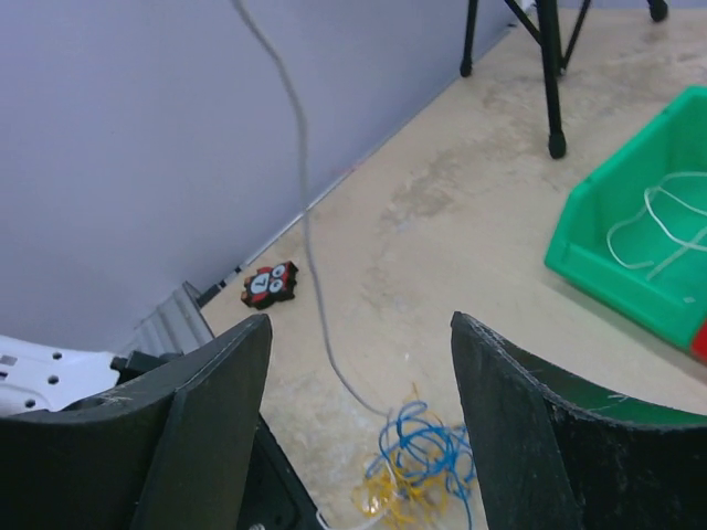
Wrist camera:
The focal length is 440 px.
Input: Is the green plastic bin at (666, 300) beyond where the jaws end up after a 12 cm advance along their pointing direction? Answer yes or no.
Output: No.
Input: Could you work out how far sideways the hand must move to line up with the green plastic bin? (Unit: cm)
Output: 20.7 cm to the right.
